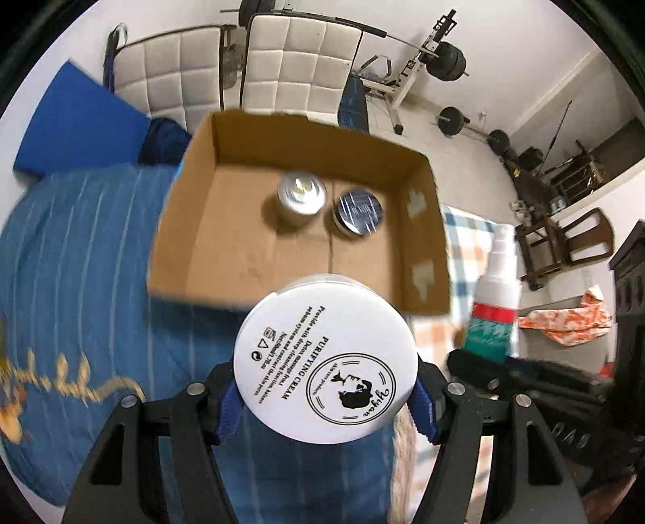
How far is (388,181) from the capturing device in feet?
1.286

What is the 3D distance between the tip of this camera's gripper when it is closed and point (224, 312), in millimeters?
210

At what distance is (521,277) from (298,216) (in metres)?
2.025

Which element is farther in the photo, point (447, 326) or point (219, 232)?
point (447, 326)

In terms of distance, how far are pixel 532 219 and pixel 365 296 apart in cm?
260.5

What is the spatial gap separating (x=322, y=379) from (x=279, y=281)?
258mm

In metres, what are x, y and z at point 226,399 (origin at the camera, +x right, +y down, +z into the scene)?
(-0.031, 0.041, 0.068)

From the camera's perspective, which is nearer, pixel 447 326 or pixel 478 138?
pixel 447 326

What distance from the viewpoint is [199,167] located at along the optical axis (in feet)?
0.889

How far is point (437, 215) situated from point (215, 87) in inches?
28.91

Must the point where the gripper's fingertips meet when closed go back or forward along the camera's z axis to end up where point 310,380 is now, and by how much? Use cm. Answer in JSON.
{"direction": "back", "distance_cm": 5.3}

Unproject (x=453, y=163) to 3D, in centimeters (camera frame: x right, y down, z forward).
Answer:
(103.9, -88.2, 164.4)

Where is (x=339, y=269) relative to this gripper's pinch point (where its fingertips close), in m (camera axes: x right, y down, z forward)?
(0.023, -0.041, 0.223)

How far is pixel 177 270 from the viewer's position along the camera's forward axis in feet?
0.840

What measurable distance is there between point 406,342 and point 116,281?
36.7cm

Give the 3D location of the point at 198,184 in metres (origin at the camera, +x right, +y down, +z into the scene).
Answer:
(-0.164, -0.116, 0.279)

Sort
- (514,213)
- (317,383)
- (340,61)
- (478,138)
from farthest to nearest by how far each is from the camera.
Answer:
(478,138)
(514,213)
(340,61)
(317,383)

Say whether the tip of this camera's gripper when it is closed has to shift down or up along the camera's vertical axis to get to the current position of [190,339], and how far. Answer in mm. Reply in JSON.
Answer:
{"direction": "down", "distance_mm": 50}

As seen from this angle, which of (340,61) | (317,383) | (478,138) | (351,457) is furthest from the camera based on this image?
(478,138)

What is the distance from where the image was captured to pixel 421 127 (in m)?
1.665

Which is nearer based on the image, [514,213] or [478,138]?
[514,213]

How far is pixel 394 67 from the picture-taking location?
135.5cm

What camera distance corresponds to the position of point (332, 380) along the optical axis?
0.254 feet

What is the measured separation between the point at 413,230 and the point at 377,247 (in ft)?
0.202

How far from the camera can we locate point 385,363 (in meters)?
0.078

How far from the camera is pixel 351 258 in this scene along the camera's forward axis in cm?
36.3

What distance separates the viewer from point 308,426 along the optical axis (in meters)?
0.078
